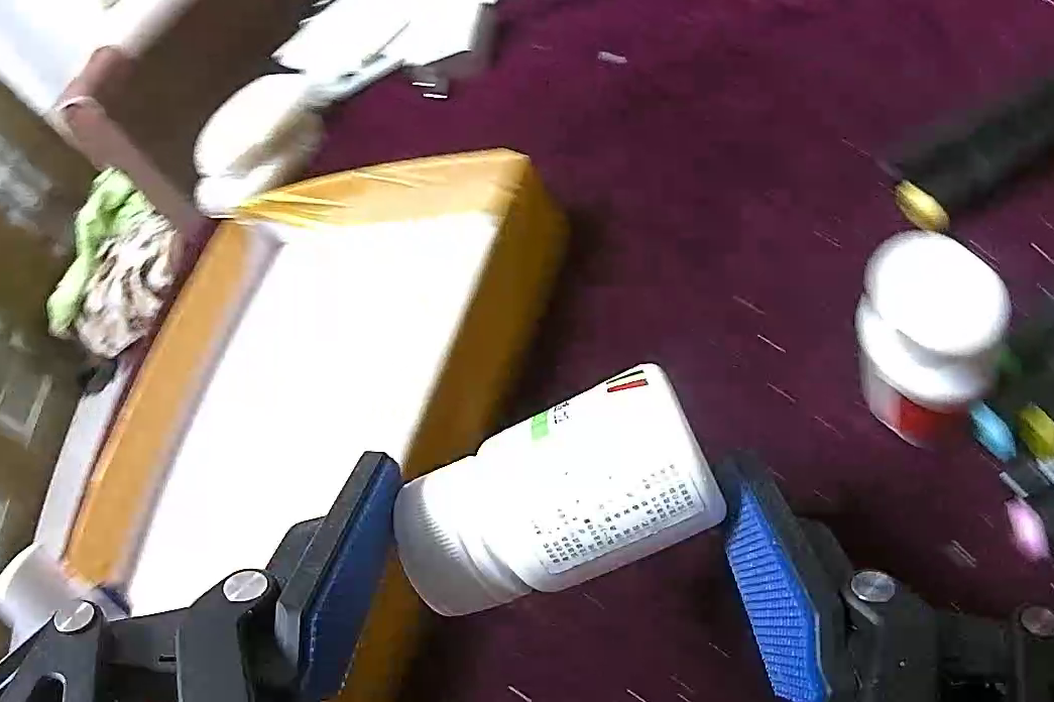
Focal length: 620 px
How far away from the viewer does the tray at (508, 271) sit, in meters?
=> 0.233 m, roughly.
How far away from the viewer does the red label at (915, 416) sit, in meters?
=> 0.140 m, roughly.
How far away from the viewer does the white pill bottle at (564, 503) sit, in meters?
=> 0.101 m, roughly.
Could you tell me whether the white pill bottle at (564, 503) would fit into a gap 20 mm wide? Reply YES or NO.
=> NO
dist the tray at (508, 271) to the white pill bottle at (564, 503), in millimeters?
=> Best guess: 141 mm.
